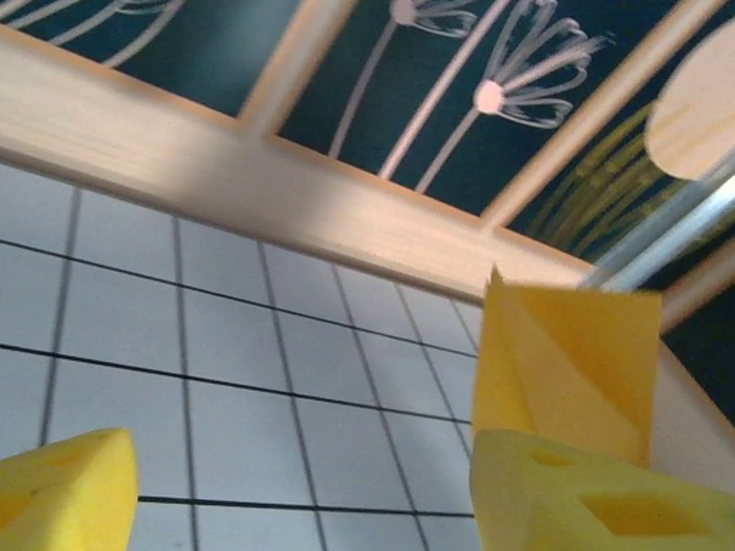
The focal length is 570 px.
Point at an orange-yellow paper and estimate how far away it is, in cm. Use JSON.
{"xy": [569, 355], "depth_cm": 27.2}
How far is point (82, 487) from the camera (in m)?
0.072
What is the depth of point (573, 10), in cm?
55.8
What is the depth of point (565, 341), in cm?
27.5
